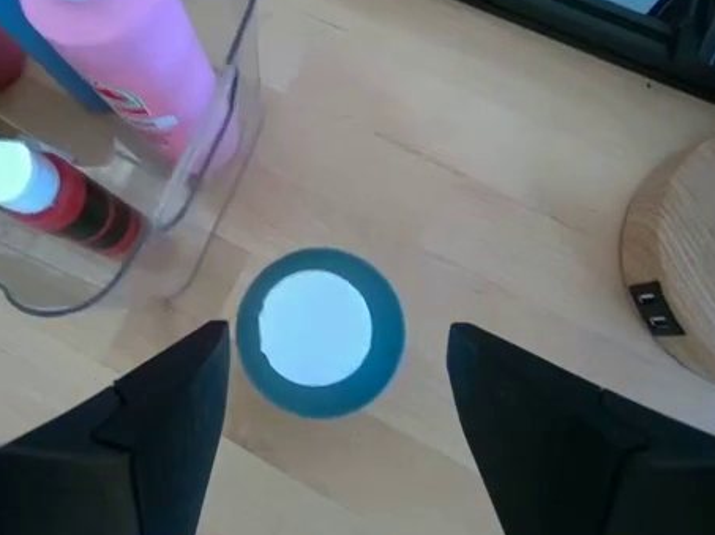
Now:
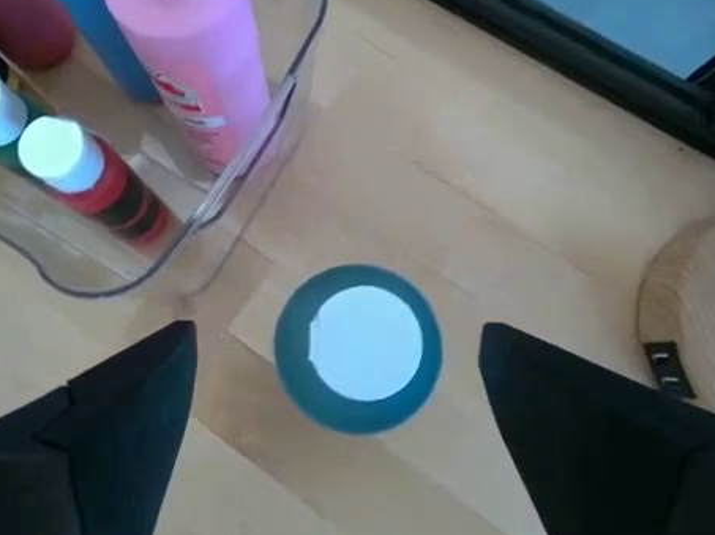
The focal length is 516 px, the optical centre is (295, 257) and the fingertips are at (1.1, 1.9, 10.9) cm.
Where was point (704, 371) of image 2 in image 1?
[690, 307]
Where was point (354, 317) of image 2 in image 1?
[299, 303]
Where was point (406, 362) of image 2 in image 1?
[356, 342]
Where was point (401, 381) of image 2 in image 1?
[355, 361]
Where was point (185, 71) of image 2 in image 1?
[121, 76]
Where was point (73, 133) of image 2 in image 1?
[20, 153]
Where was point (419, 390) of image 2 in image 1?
[380, 366]
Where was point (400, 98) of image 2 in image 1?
[355, 72]
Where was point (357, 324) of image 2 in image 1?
[303, 310]
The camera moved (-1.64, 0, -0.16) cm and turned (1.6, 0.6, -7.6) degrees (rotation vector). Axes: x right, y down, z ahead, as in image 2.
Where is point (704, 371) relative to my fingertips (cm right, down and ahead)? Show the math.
Match in image 1: (690, 307)
Lens distortion: small
Without the rotation = (690, 307) rotated by (-1.6, -0.6, 7.6) degrees = (672, 372)
Parallax in x = 672 - 704 = -32 px
Pixels from centre = 672 - 295 = 377 px
Depth = (focal length × move right - pixels from centre × move ahead) / parallax = (516 × (-1.64) - 377 × (-0.16)) / (-32) = (-846.24 - (-60.32)) / (-32) = -785.92 / (-32) = 24.6 cm
Right of the camera ≈ 19.8 cm
Down from the camera ≈ 5.5 cm
Offset = (right, down, depth) - fingertips = (19.8, 5.5, 24.6) - (1.1, 1.9, 10.9) = (18.7, 3.6, 13.7) cm
Is that point where the fingertips would close? no
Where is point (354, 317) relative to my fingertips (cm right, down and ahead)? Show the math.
Match in image 1: (299, 303)
Lens distortion: small
Without the rotation = (299, 303) rotated by (-1.6, -0.6, 7.6) degrees = (287, 317)
Parallax in x = 287 - 354 = -67 px
Pixels from centre = 287 - 295 = -8 px
Depth = (focal length × move right - pixels from centre × move ahead) / parallax = (516 × (-1.64) - (-8) × (-0.16)) / (-67) = (-846.24 - 1.28) / (-67) = -847.52 / (-67) = 12.6 cm
Right of the camera = (x - centre x) × depth / focal length = (354 - 295) × 12.6 / 516 = 1.4 cm
Down from the camera = (y - centre y) × depth / focal length = (317 - 257) × 12.6 / 516 = 1.5 cm
Offset = (right, down, depth) - fingertips = (1.4, 1.5, 12.6) - (1.1, 1.9, 10.9) = (0.3, -0.4, 1.7) cm
Is that point where the fingertips would close? no
